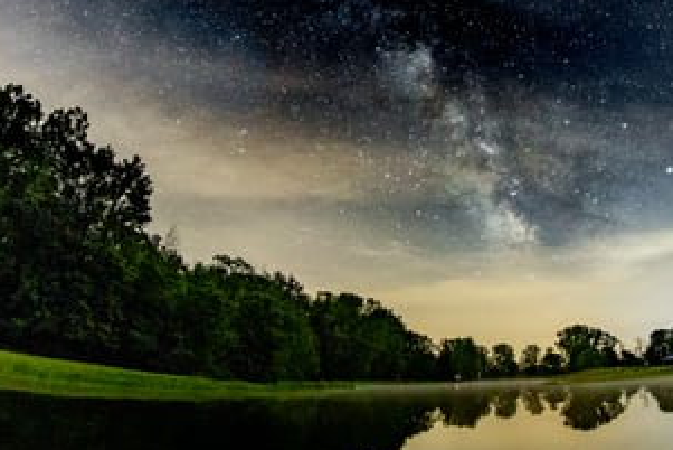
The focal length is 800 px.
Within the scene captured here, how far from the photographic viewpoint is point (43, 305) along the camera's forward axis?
8246cm

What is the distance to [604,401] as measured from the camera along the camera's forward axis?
59906 millimetres

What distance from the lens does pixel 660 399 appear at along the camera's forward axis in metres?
55.0

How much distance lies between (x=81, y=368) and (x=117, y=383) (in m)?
2.93

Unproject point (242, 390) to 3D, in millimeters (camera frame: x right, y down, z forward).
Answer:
(-9131, 16440, 81446)

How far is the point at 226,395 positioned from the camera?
2839 inches

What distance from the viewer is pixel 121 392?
55.0 meters

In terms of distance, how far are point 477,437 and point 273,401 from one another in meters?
33.6

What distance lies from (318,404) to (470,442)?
33.8m

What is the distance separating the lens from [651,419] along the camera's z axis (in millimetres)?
37796

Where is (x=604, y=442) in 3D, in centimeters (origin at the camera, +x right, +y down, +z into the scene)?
(1009, 812, 2954)

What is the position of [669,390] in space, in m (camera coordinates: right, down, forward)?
(28.97, 14.35, 67.75)

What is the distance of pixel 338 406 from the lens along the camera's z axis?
6316 cm

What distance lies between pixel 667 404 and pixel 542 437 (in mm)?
20196

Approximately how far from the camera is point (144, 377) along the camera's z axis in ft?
227

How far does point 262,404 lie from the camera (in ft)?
202
